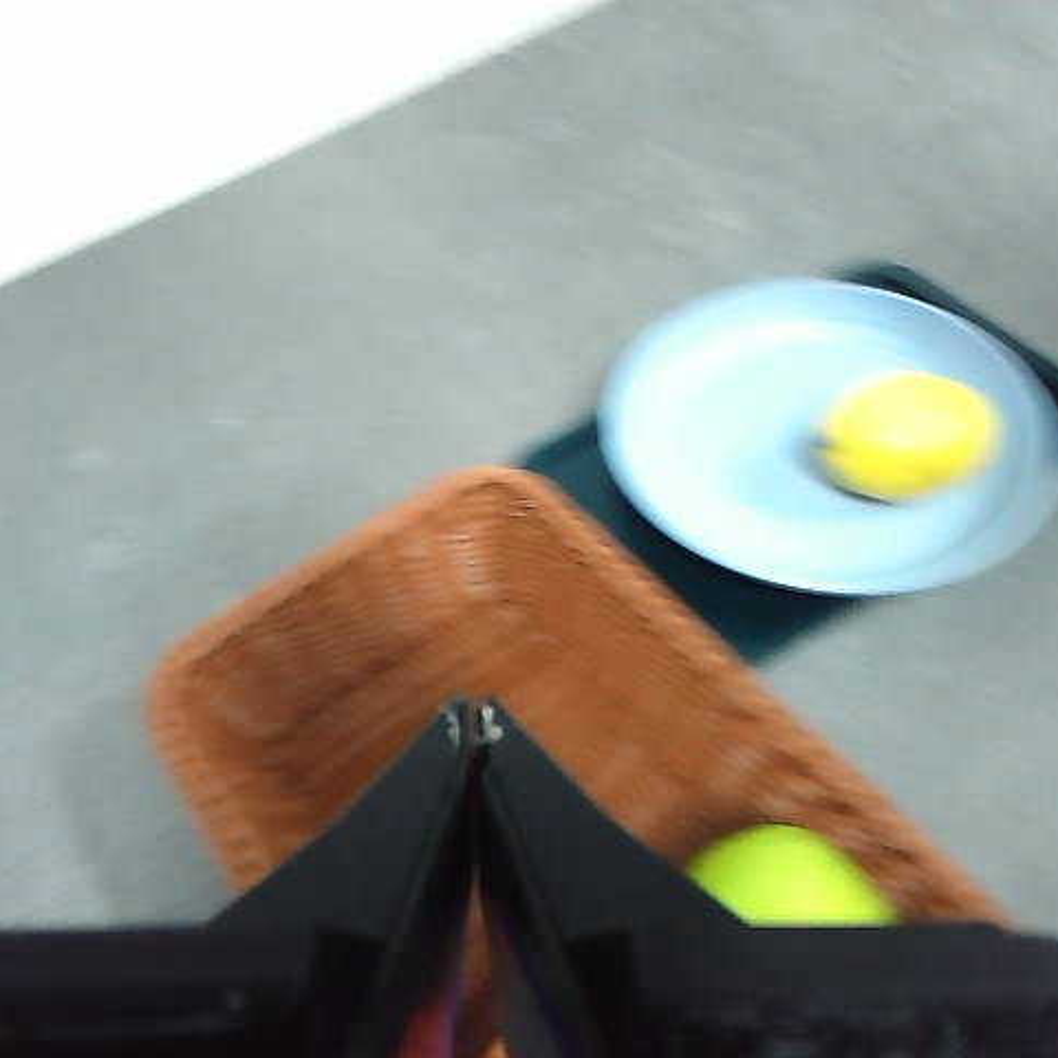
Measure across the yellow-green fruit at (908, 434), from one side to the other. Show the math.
Real size ≈ 5.7 cm
Opposite edges: (885, 376), (932, 492)
Apparent size = √((932 - 885)² + (492 - 376)²) = 125 px
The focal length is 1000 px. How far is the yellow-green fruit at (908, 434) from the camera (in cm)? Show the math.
Distance from the camera = focal length · real size / apparent size = 1000 · 5.7 / 125 = 45.6 cm
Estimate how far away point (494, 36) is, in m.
0.79
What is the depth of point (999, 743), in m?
0.41
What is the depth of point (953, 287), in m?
0.57
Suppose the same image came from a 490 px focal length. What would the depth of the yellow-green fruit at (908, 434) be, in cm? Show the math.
Distance from the camera = focal length · real size / apparent size = 490 · 5.7 / 125 = 22.3 cm
